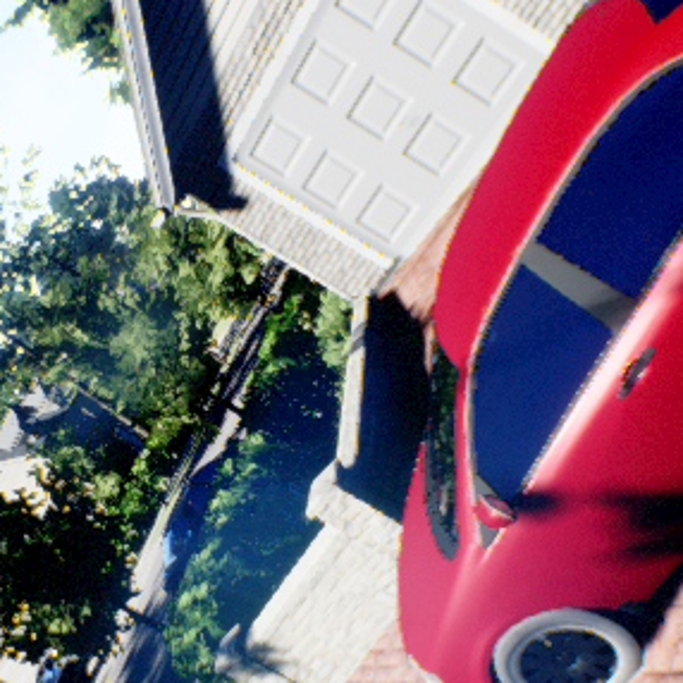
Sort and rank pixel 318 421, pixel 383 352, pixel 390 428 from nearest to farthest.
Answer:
1. pixel 390 428
2. pixel 383 352
3. pixel 318 421

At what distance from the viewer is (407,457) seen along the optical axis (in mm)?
8474

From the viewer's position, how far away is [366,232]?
469 inches

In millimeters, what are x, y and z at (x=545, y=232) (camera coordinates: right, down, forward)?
(832, -448, 3633)

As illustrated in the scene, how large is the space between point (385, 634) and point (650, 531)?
4.54 meters

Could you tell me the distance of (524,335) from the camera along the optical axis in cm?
374

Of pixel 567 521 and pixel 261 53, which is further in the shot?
pixel 261 53

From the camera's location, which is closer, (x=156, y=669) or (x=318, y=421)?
(x=318, y=421)

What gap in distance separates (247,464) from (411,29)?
664 centimetres

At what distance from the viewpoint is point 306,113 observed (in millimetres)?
11240

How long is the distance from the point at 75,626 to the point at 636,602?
11.1 metres

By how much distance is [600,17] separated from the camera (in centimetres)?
393

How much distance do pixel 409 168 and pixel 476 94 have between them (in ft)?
3.98

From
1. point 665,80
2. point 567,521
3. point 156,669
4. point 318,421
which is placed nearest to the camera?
point 665,80

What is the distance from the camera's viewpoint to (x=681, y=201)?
135 inches

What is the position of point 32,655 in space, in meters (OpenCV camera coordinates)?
(-5.26, 5.37, 11.86)

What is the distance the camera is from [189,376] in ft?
62.3

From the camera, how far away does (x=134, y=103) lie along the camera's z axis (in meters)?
10.6

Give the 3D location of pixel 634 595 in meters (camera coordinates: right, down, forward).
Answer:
(1.40, 1.27, 4.04)

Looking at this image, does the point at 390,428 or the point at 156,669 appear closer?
the point at 390,428

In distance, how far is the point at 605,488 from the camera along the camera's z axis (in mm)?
3758

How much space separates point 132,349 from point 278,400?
496 cm

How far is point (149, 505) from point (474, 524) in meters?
32.5
